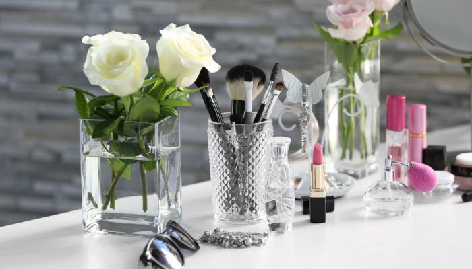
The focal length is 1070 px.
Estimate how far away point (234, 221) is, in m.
1.233
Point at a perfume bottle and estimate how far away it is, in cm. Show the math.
Location: (280, 187)
Edge pixels: (279, 136), (280, 233)
Apparent size = √((280 - 279)² + (233 - 136)²) = 97 px
Real size ≈ 10.8 cm
Distance from the camera = focal length × real size / apparent size = 1070 × 10.8 / 97 = 119.1 cm
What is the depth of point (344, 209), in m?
1.283
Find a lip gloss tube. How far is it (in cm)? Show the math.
Location: (396, 133)
Edge pixels: (394, 95), (399, 181)
Apparent size = √((399 - 394)² + (181 - 95)²) = 86 px
Real size ≈ 11.1 cm
Distance from the camera = focal length × real size / apparent size = 1070 × 11.1 / 86 = 138.1 cm
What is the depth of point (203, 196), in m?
1.345
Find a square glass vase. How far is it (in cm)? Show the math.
Location: (131, 177)
Edge pixels: (113, 233), (147, 123)
Apparent size = √((147 - 113)² + (233 - 123)²) = 115 px
Real size ≈ 12.8 cm
Distance from the camera = focal length × real size / apparent size = 1070 × 12.8 / 115 = 119.1 cm
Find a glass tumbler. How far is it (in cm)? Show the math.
Location: (238, 169)
Edge pixels: (227, 113), (238, 222)
Apparent size = √((238 - 227)² + (222 - 113)²) = 110 px
Real size ≈ 12.6 cm
Distance from the camera = focal length × real size / apparent size = 1070 × 12.6 / 110 = 122.6 cm
